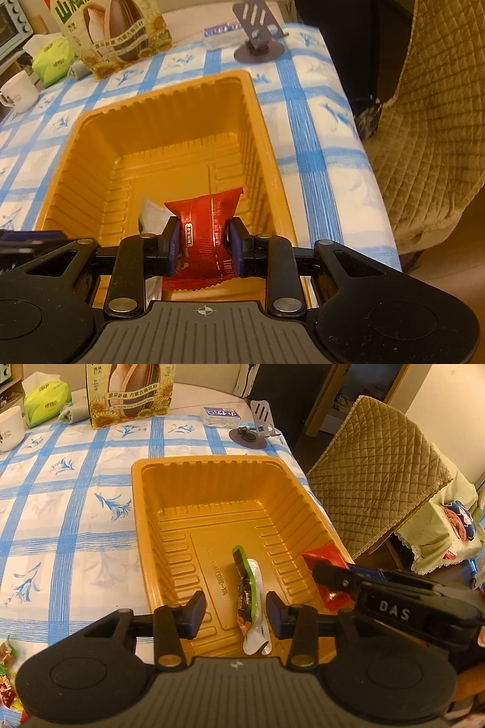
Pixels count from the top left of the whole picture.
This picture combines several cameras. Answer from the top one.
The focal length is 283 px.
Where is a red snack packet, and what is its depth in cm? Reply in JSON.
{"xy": [201, 212], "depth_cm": 14.3}
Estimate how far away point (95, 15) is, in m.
0.474
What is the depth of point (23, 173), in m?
0.417
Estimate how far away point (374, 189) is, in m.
0.239
